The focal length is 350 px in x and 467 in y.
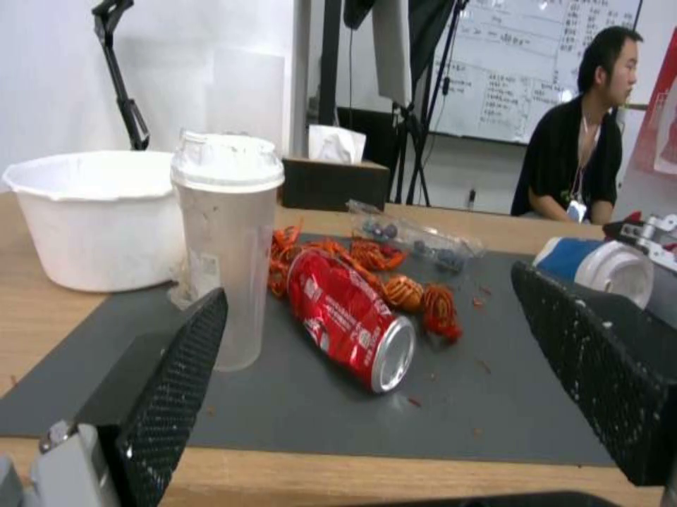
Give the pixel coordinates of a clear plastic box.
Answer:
(416,242)

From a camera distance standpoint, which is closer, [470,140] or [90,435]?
[90,435]

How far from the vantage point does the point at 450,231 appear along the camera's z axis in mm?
709

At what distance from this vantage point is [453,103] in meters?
2.540

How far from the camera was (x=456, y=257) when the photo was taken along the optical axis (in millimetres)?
531

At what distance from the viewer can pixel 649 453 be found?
0.223ft

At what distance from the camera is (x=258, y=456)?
0.764 ft

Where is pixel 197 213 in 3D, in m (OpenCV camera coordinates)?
(-0.101, -0.023, 0.247)

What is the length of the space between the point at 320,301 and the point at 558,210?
183.2 centimetres

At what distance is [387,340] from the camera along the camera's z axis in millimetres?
273

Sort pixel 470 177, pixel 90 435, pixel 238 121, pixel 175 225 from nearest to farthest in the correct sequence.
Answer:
pixel 90 435, pixel 175 225, pixel 238 121, pixel 470 177

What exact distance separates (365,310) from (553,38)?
2934 millimetres

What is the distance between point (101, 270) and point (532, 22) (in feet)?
9.606

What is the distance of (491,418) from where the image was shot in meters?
0.280

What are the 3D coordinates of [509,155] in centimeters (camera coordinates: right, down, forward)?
(145.1, -64.4, 287.6)

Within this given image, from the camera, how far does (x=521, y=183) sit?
1.910 metres

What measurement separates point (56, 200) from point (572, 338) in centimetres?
41.9

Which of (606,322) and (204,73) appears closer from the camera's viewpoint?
(606,322)
